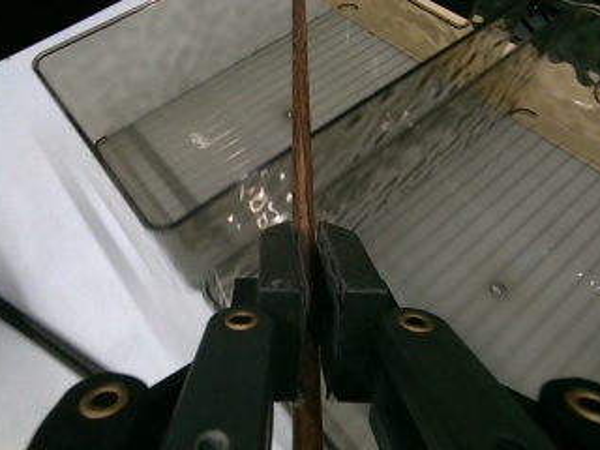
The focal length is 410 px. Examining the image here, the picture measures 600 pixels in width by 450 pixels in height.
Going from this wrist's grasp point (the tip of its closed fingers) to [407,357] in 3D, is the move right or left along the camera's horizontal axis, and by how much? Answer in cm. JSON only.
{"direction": "right", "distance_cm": 1.8}

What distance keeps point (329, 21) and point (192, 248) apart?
0.846ft

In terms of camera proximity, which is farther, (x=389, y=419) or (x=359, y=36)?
(x=359, y=36)

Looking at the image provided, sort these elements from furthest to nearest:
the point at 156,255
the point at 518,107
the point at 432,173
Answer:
the point at 518,107 > the point at 432,173 > the point at 156,255

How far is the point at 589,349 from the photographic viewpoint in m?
0.217

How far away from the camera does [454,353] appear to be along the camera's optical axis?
0.065 metres

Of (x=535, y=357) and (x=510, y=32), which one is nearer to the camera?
(x=535, y=357)

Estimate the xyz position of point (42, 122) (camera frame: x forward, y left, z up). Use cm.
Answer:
(30.1, 20.3, 8.1)

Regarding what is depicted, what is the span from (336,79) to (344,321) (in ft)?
0.881

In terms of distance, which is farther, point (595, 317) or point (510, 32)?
point (510, 32)

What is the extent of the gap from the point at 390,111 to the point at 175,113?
6.51 inches

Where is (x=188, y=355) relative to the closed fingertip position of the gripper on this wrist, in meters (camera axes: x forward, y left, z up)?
(0.101, 0.059, -0.062)

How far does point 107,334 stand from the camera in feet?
0.719

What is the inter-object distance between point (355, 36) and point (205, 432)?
0.345 m

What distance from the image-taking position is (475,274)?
0.777ft

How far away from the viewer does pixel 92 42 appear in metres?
0.239

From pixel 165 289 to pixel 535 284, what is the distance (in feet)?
0.679

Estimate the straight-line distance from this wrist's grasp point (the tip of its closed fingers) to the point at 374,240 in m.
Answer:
0.142

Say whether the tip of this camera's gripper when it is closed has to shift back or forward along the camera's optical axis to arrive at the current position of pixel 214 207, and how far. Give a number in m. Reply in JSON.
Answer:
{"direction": "forward", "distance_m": 0.059}

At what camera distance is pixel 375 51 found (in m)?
0.326

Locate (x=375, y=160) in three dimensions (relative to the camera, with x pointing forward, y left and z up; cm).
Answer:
(19.7, -3.5, 3.1)

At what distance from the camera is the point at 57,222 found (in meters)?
0.256

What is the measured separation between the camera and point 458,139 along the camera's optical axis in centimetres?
25.9

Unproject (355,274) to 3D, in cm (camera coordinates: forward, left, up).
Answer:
(8.1, -1.1, -1.0)

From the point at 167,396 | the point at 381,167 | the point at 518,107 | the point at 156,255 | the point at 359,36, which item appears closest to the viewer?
the point at 167,396

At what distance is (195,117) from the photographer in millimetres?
298

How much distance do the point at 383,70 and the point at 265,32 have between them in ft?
0.325
